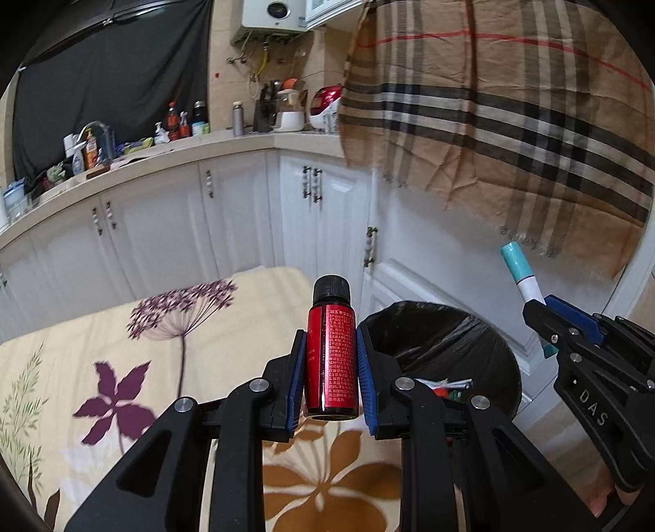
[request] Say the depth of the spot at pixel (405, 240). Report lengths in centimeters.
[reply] That's 57.1 centimeters.
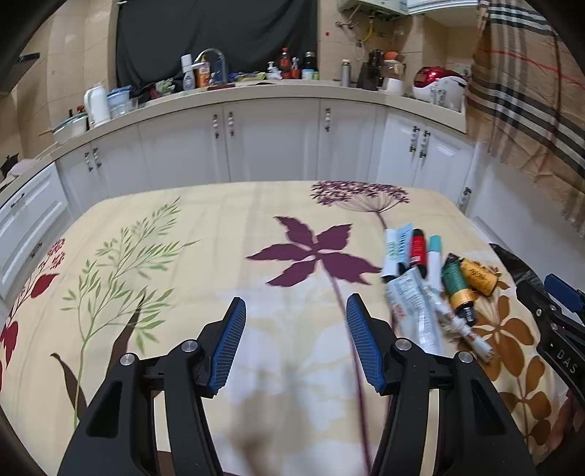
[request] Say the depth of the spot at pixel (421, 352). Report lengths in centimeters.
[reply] That's 6.8 centimeters.
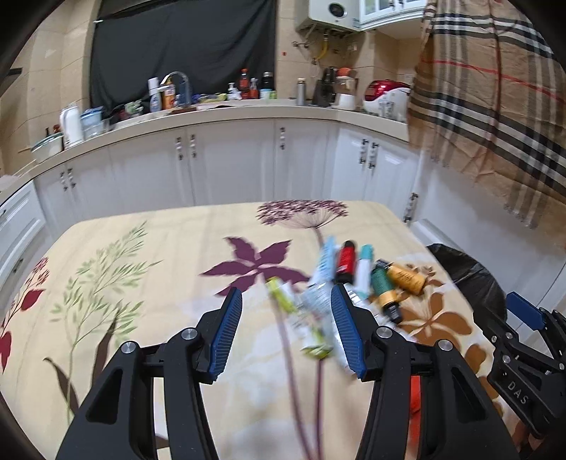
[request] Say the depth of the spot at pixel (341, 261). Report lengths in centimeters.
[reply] That's 25.7 centimeters.
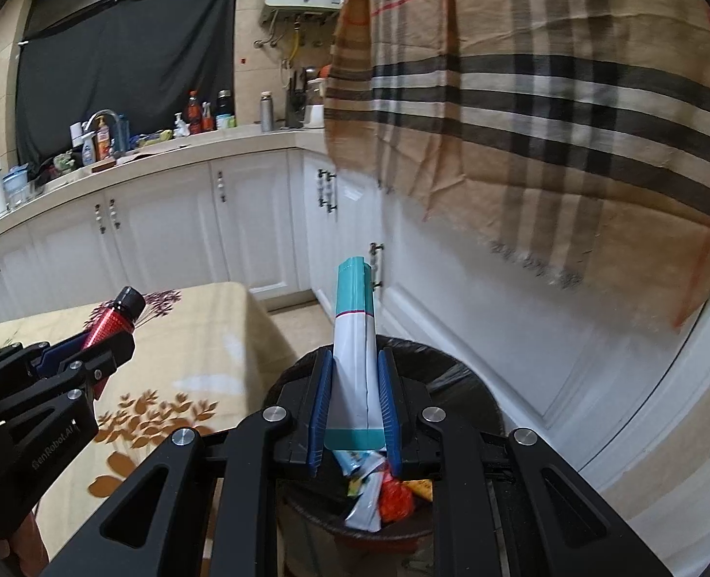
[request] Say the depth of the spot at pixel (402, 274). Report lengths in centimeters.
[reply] That's 59.5 centimeters.
